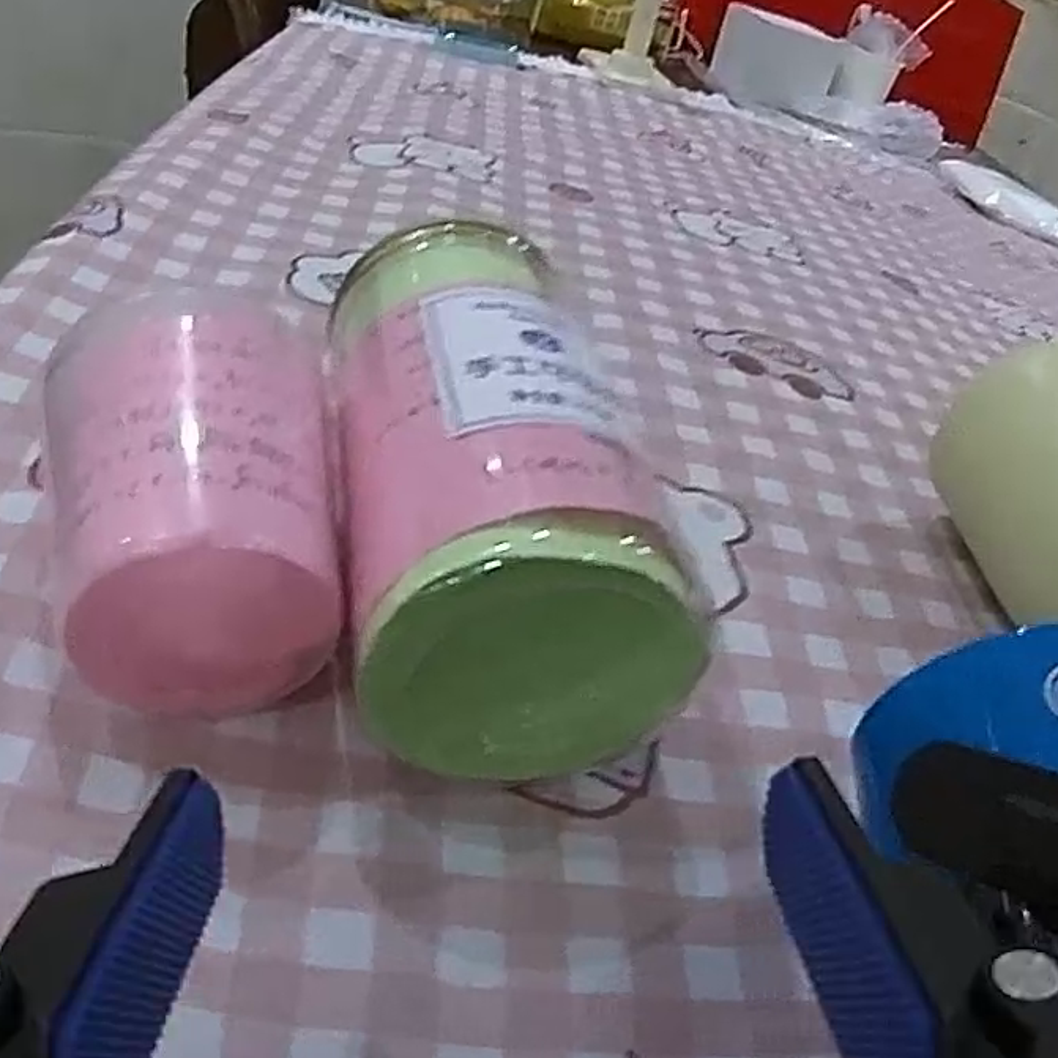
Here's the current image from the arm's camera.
Let's figure out how wide the green lid located at <538, 661> is. Measure in inches. Just the number. 2.5
Width of the pink cup located at <186, 454> greater than 3 inches? Answer yes or no. no
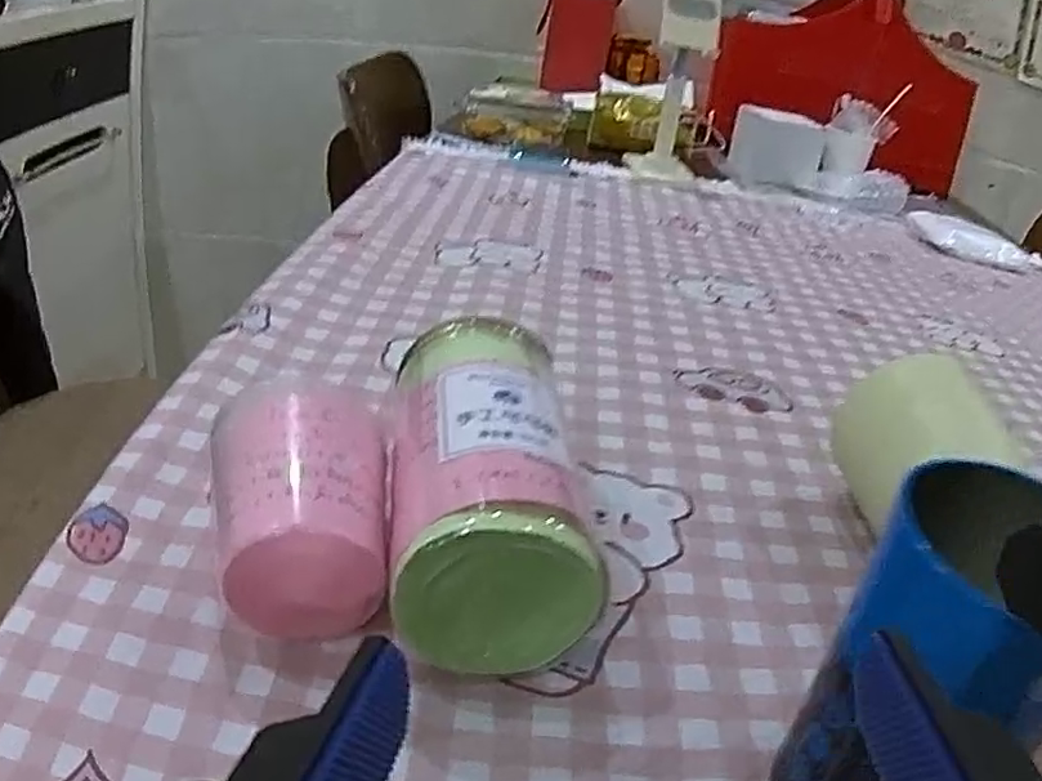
Let's figure out how wide the green-lidded jar located at <496, 558> is. Measure in inches. Just the number. 2.4
